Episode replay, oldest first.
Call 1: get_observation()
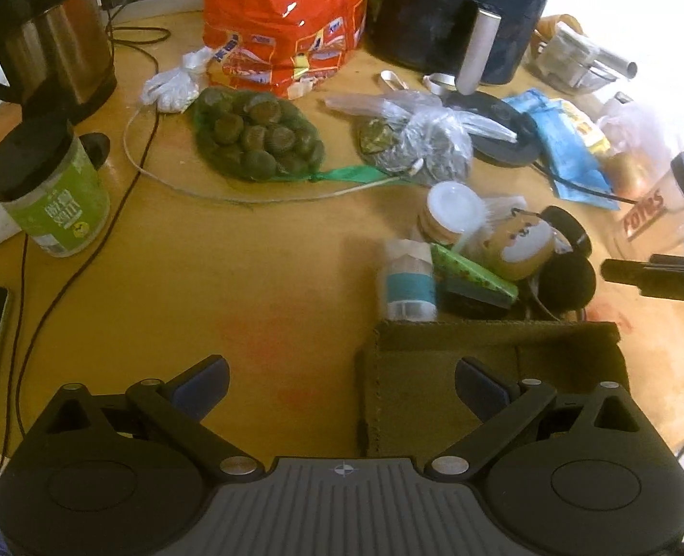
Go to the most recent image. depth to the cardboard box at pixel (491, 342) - 28.0cm
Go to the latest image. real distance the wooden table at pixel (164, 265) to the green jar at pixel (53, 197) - 12.5cm
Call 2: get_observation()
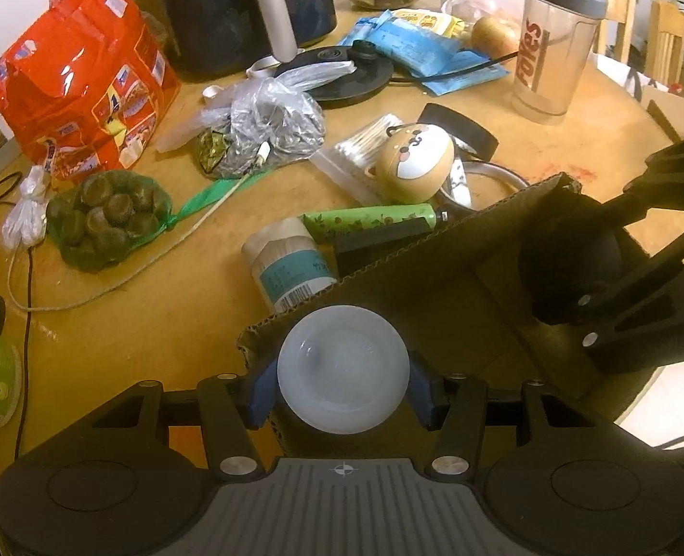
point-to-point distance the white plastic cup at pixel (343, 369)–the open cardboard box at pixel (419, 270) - 9.2cm
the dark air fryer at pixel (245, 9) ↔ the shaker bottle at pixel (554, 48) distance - 38.0cm
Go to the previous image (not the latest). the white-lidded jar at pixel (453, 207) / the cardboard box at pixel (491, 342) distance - 12.0cm
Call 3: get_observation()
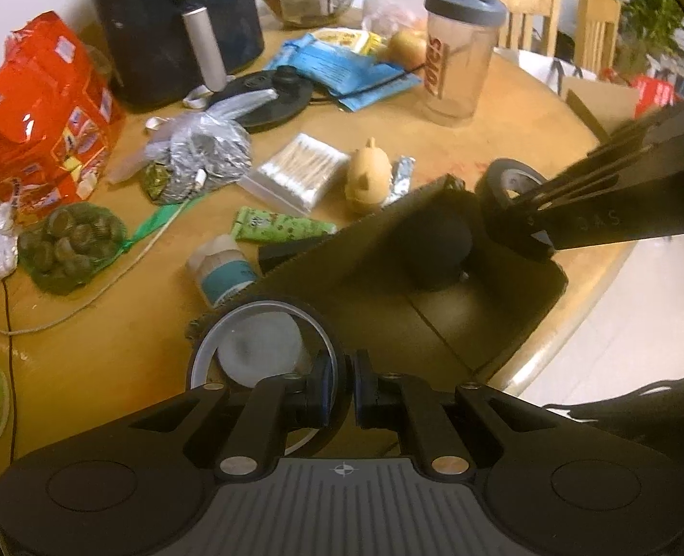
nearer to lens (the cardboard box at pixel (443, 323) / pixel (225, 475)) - Pixel (225, 475)
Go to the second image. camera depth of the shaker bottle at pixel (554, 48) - 25.6cm
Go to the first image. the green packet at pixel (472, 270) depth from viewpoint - 30.6cm
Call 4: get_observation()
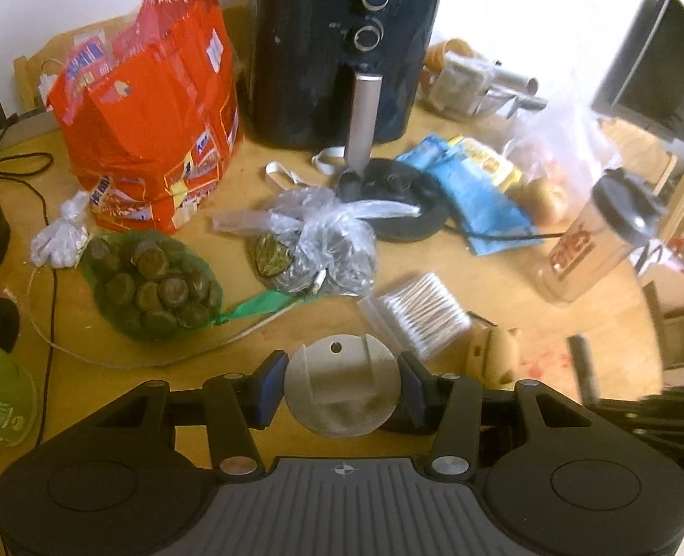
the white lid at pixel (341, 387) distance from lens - 13.9cm
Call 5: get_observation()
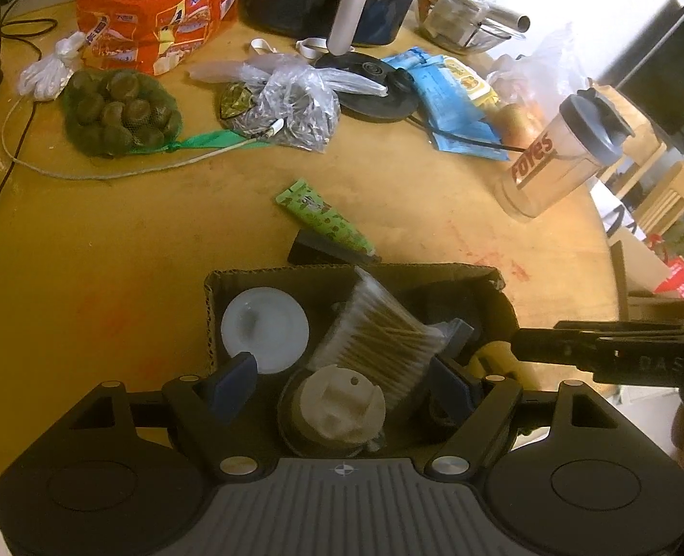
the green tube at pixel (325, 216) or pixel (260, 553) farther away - The green tube at pixel (325, 216)
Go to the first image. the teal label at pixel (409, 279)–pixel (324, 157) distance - 18.3cm
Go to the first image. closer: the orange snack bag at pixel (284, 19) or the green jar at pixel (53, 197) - The green jar
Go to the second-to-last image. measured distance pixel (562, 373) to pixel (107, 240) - 54.4cm
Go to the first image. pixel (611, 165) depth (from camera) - 42.0cm
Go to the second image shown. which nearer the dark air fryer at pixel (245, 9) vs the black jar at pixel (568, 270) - The black jar
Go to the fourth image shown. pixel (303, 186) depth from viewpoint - 46.3cm
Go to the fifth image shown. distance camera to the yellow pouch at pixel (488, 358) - 23.1cm
